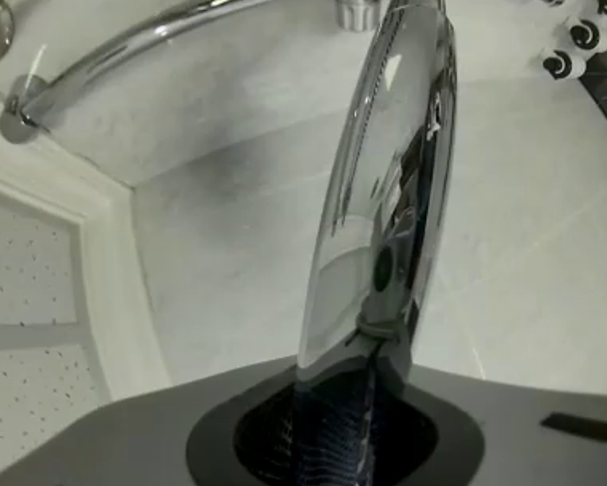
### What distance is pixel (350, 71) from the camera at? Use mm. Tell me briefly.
The camera sees pixel (350, 71) at a depth of 285 millimetres.

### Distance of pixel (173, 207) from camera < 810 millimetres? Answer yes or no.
yes

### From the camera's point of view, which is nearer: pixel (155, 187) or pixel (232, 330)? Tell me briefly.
Weighing pixel (155, 187) against pixel (232, 330) for camera distance, the nearer is pixel (232, 330).

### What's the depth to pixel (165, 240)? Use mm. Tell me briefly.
From the lens, pixel (165, 240) is about 328 millimetres away.

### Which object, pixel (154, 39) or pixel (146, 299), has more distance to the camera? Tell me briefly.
Ranking pixel (154, 39) and pixel (146, 299) by depth, the farther comes out as pixel (146, 299).

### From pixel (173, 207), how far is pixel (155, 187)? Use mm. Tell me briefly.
A straight line from pixel (173, 207) to pixel (155, 187) would be 51 millimetres long.

